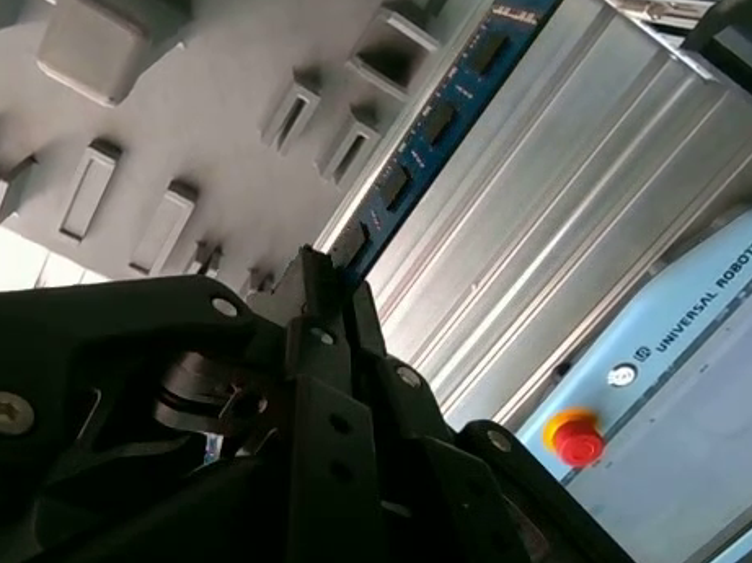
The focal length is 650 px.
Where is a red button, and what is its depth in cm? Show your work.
Pixel: (578, 441)
Endpoints: (564, 423), (591, 463)
Span in the image = sqrt((591 - 564)^2 + (463 - 423)^2) = 48 px
Real span ≈ 3.1 cm
Distance = focal length * real span / span in the image = 650 * 3.1 / 48 = 42.0 cm
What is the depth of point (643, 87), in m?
0.343
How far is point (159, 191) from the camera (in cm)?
36.5
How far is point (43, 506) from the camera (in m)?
0.082
